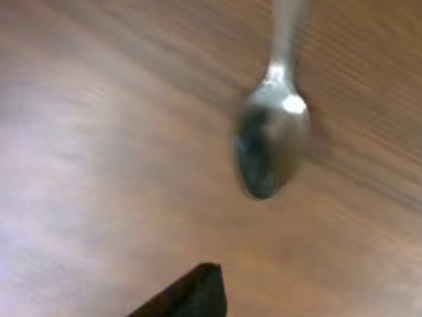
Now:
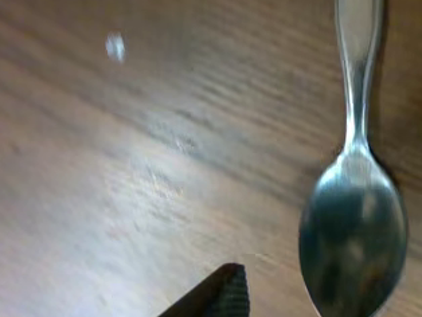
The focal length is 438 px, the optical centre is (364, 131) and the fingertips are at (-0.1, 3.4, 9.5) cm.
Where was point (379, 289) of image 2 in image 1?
[283, 175]
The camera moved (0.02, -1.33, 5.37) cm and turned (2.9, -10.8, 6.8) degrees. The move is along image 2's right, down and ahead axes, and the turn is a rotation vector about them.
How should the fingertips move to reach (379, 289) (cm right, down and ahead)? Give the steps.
In image 1: (283, 175)
Lens distortion: small
With the camera's turn undone = (283, 175) rotated by (-2.9, 10.8, -6.8) degrees = (373, 201)
Parallax in y = 201 - 289 = -88 px
Pixels from centre = 201 - 131 = 70 px
Depth = (focal length * move down - pixels from centre * move ahead) / parallax = (438 * (-1.33) - 70 * 5.37) / (-88) = (-582.54 - 375.9) / (-88) = -958.44 / (-88) = 10.9 cm
Right of the camera = (x - centre x) * depth / focal length = (379 - 364) * 10.9 / 438 = 0.4 cm
Down from the camera = (y - centre y) * depth / focal length = (289 - 131) * 10.9 / 438 = 3.9 cm
Offset = (right, down, depth) - fingertips = (0.4, 3.9, 10.9) - (-0.1, 3.4, 9.5) = (0.5, 0.5, 1.4) cm
Would closing now pinch that exact spot? maybe
